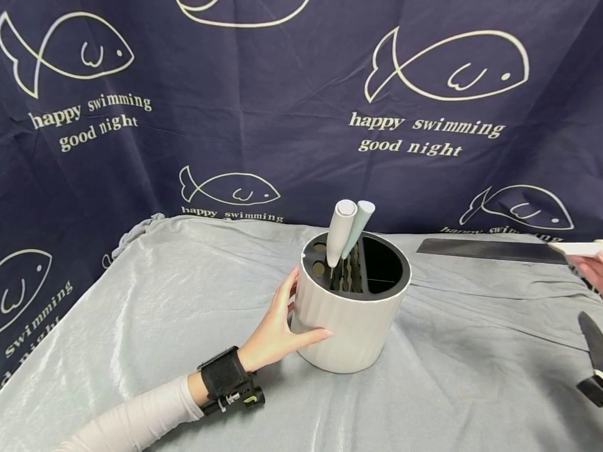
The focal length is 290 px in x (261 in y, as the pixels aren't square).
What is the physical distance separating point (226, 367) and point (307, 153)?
422mm

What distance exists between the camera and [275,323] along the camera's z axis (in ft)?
1.295

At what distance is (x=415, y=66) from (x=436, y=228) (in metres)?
0.401

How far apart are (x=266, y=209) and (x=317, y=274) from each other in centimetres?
35.4

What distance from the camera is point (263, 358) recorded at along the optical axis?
36.9 centimetres

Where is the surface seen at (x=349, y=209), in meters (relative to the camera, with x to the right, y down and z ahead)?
(0.048, -0.018, 0.296)

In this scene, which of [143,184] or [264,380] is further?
[143,184]

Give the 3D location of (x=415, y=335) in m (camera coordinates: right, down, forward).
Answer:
(0.202, 0.216, 0.529)

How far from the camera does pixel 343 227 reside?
13.11 inches

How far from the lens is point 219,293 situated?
0.580 m

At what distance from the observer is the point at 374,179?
606mm

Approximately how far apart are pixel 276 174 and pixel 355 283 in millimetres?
332

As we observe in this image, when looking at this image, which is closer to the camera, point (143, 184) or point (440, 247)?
point (440, 247)

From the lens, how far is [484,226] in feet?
2.314

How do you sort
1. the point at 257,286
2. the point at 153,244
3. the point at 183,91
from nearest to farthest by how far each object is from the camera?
the point at 183,91, the point at 257,286, the point at 153,244

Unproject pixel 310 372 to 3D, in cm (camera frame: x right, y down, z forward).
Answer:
(1.5, 25.6, 46.4)

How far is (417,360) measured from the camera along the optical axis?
493 millimetres

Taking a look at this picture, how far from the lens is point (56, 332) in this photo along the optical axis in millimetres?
487

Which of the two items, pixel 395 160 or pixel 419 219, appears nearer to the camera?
pixel 395 160

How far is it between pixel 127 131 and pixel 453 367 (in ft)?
2.588

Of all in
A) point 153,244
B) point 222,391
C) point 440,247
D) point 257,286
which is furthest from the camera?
point 153,244

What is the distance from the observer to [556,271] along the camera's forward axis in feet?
2.152

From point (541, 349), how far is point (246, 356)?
19.90 inches
